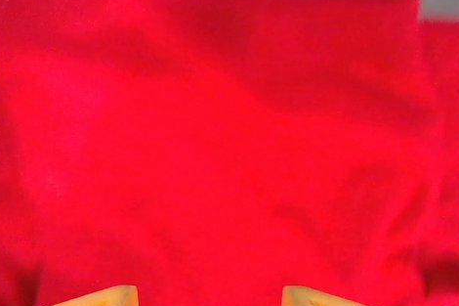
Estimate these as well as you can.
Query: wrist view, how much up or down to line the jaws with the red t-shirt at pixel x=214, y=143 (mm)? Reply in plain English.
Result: Viewed through the wrist-mounted camera, the red t-shirt at pixel x=214, y=143 is displaced vertically from the gripper's boresight by 4 mm up.
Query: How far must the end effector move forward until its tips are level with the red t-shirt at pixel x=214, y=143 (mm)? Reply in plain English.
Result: The approach-axis offset between the TCP and the red t-shirt at pixel x=214, y=143 is 69 mm.
